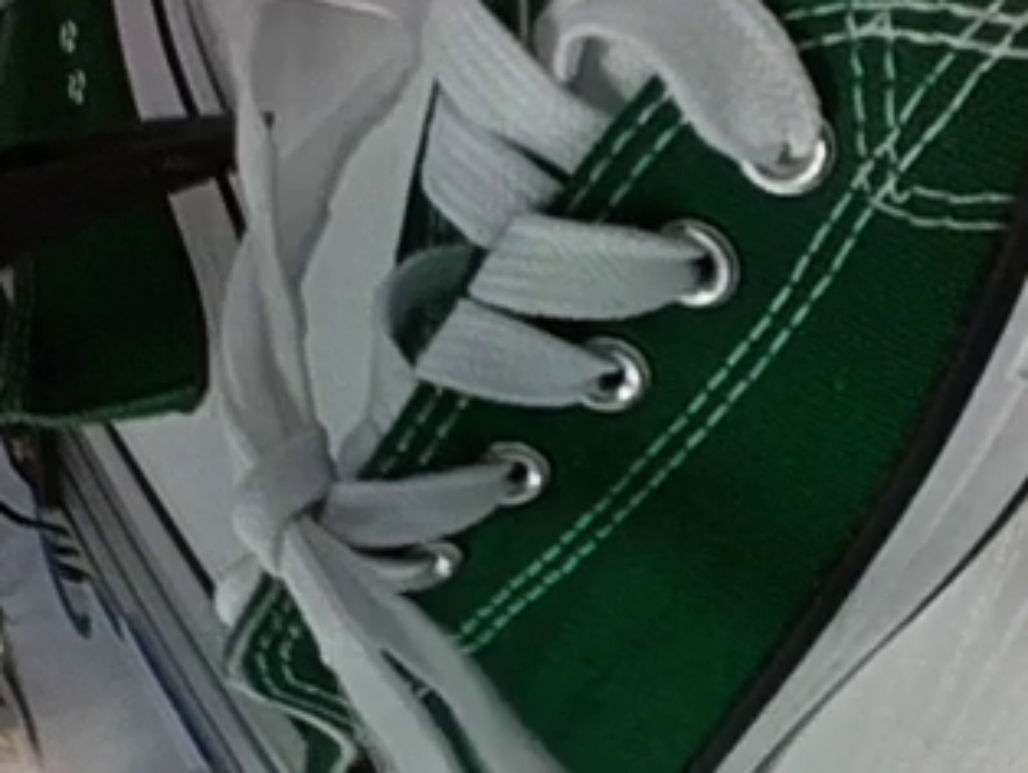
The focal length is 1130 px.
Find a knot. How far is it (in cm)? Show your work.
Position in the image: (289, 483)
Opposite edges: (246, 542), (322, 436)
Apparent size = sqrt((322 - 246)^2 + (542 - 436)^2) = 130 px
Real size ≈ 1.5 cm
Depth = focal length * real size / apparent size = 1130 * 1.5 / 130 = 13.0 cm
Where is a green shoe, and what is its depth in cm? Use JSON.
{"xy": [80, 47], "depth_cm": 25.9}
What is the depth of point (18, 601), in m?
0.701
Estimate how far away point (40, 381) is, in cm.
23.9
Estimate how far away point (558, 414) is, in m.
0.125
